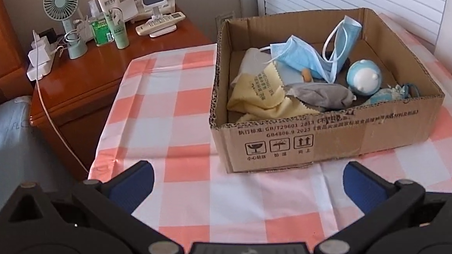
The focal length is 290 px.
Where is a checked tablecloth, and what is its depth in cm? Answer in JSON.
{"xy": [182, 105], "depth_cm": 41.8}
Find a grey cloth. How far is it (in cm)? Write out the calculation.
Location: (318, 95)
Opposite edges: (286, 93), (355, 99)
Size in the image = sqrt((355 - 286)^2 + (99 - 93)^2) = 69 px
Actual size: about 8.3 cm
Distance = focal length * actual size / size in the image = 290 * 8.3 / 69 = 34.9 cm
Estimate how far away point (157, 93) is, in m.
0.447
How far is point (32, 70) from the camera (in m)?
0.620
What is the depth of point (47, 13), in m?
0.618
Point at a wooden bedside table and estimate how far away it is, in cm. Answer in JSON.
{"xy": [96, 67], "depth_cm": 64.3}
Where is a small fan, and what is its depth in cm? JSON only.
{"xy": [61, 4], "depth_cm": 62.8}
